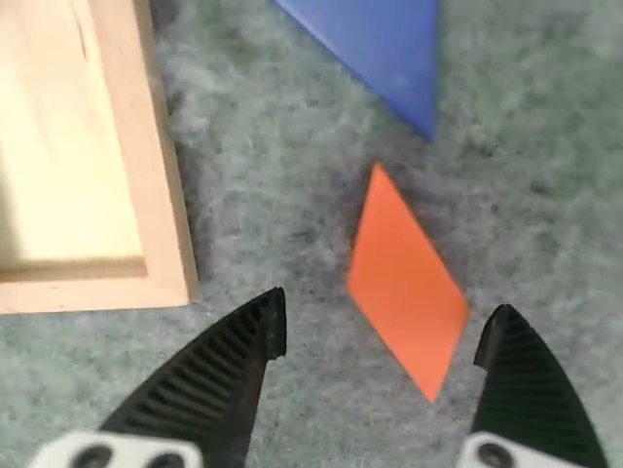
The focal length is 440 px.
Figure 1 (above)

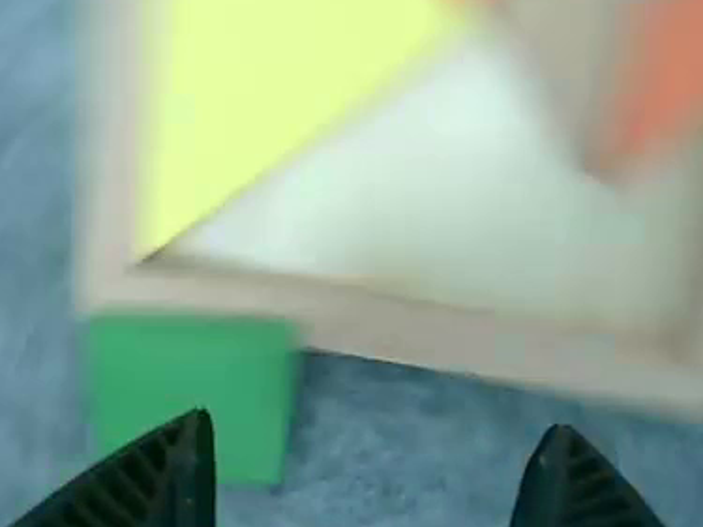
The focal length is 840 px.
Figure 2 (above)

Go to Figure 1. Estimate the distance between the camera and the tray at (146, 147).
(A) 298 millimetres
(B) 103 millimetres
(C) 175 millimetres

B

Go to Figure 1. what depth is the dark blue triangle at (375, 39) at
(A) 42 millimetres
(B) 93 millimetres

B

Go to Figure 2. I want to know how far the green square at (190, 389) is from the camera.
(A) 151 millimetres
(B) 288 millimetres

A

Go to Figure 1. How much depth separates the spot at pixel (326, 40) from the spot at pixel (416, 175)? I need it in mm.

20 millimetres.

